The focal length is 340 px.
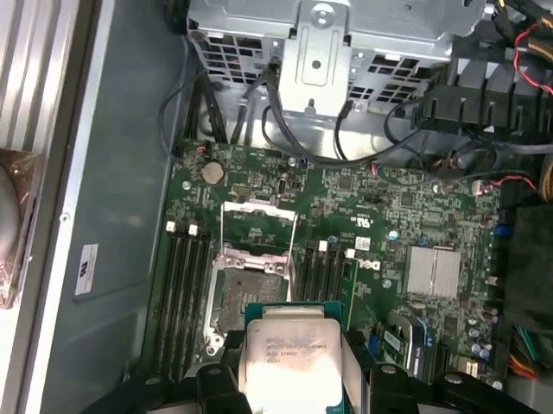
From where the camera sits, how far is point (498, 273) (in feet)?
0.99

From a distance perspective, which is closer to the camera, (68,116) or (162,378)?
(162,378)

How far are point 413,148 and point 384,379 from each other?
253 mm

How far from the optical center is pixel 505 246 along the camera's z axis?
0.30m

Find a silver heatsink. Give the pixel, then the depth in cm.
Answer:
[435,272], 30.0 cm

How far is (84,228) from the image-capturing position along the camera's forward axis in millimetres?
198

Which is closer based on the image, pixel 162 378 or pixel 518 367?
pixel 162 378

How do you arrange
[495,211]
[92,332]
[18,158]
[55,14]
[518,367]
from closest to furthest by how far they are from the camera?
[92,332], [518,367], [495,211], [18,158], [55,14]

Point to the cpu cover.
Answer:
(259, 209)

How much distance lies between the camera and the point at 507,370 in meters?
0.29

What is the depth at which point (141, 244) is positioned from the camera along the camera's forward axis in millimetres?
284

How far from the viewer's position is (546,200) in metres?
0.26

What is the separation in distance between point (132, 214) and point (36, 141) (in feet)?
0.61

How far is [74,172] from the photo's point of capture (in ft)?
0.56

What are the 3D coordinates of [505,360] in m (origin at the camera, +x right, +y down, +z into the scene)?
(0.195, 0.126, 0.285)

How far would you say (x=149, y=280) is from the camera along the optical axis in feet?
1.01

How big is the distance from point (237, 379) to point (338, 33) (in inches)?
9.12

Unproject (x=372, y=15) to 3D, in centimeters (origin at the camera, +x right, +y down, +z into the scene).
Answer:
(7.1, -14.1, 24.4)

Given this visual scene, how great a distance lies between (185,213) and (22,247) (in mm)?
175
